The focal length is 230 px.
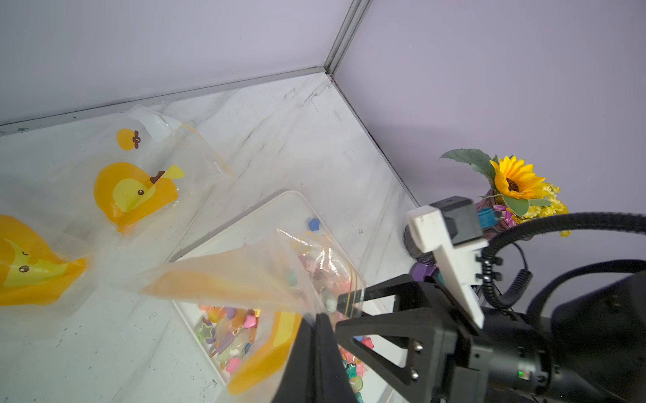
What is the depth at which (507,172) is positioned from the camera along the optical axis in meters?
0.350

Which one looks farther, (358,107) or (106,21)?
(358,107)

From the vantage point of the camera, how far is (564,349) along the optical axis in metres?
0.155

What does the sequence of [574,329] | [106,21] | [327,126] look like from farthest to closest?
[327,126] > [106,21] > [574,329]

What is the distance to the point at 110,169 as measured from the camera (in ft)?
0.991

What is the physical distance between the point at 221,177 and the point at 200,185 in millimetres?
39

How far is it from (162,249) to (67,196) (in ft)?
0.475

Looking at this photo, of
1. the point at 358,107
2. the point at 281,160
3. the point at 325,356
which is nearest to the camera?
the point at 325,356

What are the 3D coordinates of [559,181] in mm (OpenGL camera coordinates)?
(461, 30, -434)

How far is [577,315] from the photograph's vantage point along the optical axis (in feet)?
0.491

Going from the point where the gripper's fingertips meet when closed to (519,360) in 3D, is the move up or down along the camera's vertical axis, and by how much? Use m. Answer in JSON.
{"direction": "down", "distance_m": 0.062}

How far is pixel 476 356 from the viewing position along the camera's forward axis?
5.90 inches

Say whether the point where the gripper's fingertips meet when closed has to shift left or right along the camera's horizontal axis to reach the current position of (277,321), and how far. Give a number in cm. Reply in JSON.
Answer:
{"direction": "left", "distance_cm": 1.9}

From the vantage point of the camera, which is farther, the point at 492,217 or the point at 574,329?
the point at 492,217

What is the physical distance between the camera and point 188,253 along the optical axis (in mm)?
353

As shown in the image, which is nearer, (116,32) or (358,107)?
(116,32)

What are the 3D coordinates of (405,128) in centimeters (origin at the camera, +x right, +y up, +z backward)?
(23.6, 17.8, -61.3)

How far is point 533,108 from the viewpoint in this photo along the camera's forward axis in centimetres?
42.0

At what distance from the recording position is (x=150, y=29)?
0.353 m

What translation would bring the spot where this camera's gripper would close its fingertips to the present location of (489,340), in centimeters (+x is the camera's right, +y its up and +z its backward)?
(11.8, -4.2, -6.2)

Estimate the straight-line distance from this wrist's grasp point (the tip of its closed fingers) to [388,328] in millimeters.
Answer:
105

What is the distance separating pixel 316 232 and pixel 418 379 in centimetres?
30.6

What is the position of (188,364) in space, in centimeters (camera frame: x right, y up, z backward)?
(-17.8, -21.4, -31.1)

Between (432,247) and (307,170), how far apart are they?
364 mm

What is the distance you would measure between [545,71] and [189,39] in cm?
62.1

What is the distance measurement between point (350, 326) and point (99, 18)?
1.568 ft

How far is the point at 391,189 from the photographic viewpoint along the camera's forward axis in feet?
1.937
